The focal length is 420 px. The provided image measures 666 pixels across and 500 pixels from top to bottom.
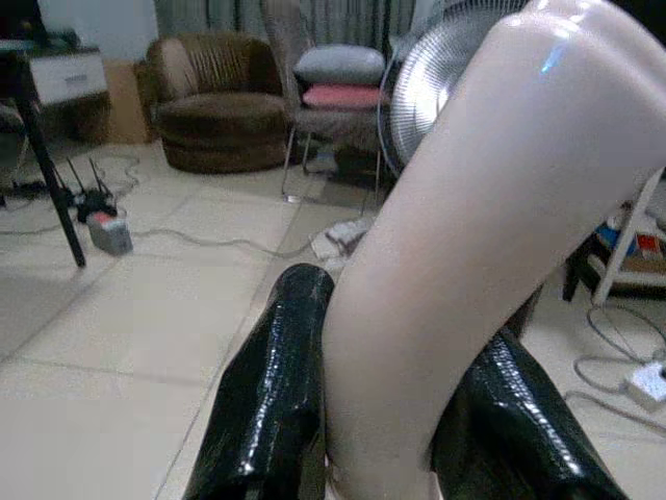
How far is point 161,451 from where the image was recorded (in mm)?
813

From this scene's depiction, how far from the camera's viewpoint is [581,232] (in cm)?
6.0

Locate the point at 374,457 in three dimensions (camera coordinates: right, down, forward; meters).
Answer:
(0.007, 0.034, 0.068)

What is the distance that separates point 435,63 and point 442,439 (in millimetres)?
884

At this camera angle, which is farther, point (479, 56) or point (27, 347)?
point (27, 347)

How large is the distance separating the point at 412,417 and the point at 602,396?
1089 millimetres

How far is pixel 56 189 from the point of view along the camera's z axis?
4.011 ft

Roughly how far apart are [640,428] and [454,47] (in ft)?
2.81

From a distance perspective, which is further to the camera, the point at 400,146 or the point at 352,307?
the point at 400,146

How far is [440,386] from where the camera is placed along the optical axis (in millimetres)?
62

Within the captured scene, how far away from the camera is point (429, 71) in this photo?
0.84m

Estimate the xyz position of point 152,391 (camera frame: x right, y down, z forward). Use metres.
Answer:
(-0.395, 0.322, 0.928)

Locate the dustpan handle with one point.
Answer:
[490, 239]

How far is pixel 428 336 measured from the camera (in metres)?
0.06

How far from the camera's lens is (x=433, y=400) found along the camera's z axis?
2.47 inches

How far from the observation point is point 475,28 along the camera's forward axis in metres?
0.82
